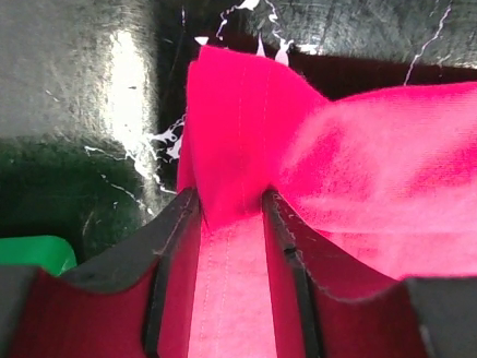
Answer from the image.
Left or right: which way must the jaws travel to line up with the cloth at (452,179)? Right.
